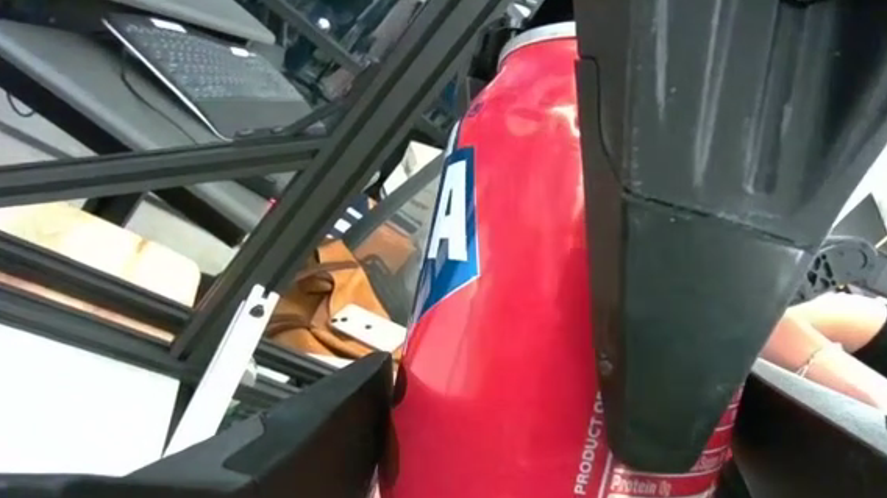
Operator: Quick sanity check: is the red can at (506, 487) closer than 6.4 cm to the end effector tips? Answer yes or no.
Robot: Yes
